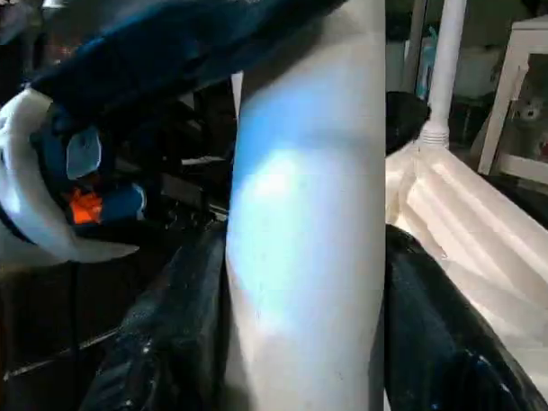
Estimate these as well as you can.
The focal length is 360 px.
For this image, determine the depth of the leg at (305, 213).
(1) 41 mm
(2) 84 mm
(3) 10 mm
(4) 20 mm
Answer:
2
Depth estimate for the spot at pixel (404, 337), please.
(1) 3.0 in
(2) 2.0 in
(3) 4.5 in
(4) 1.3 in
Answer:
1
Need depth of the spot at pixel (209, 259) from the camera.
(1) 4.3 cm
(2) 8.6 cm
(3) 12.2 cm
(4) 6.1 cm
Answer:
2
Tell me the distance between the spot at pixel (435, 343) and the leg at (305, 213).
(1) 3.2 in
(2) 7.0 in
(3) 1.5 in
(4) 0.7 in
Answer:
3
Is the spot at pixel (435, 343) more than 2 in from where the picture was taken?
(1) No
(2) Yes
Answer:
2
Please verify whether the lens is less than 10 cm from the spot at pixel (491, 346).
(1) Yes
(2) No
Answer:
1
